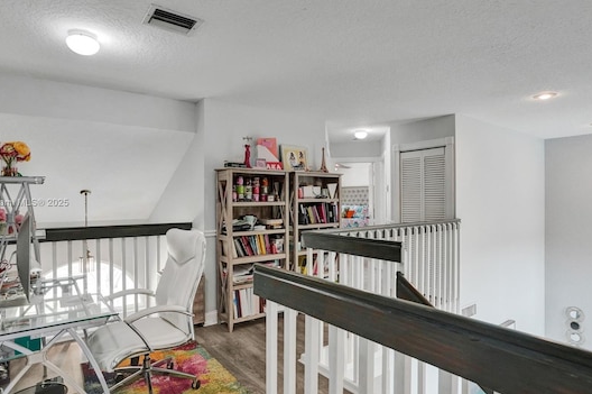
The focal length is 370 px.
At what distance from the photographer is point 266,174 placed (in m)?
3.92

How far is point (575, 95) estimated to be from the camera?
372 cm

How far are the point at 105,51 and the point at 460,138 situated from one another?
390 centimetres

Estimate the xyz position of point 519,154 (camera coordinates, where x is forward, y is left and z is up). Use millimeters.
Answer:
(5564, -3309, 629)

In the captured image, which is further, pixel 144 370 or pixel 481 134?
pixel 481 134

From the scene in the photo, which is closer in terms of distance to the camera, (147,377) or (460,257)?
(147,377)

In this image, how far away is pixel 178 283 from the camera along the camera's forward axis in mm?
2454

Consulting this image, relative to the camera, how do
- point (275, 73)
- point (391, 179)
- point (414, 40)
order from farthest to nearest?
1. point (391, 179)
2. point (275, 73)
3. point (414, 40)

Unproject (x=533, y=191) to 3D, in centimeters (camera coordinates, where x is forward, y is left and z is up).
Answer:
(586, -370, 8)

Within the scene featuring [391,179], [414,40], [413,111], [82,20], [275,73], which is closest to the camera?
[82,20]

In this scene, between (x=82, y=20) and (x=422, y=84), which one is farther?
(x=422, y=84)

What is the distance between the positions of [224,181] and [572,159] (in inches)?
218

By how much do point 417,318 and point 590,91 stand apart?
13.1 feet

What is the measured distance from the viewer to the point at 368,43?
2434 mm

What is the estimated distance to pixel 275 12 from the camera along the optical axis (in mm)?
2019

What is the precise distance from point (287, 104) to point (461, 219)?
2.53m

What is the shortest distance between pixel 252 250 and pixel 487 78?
8.67 feet

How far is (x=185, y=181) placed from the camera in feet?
13.2

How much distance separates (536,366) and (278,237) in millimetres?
3485

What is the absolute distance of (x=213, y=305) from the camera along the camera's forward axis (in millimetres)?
3702

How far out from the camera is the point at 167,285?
2603 mm

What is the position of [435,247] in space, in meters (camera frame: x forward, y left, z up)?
(4.07, -1.53, -0.56)

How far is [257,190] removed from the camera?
151 inches
